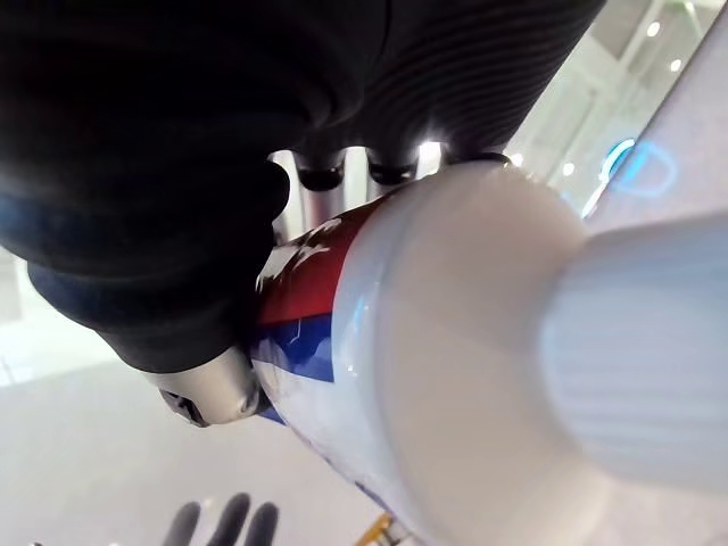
greater camera distance (the white cap at column 638, row 354, the point at column 415, row 73) - The point at column 415, row 73
shallower of the point at column 24, row 200 and the point at column 383, row 180 - The point at column 24, row 200
sensor-to-point at column 387, row 338 distance - 2 inches
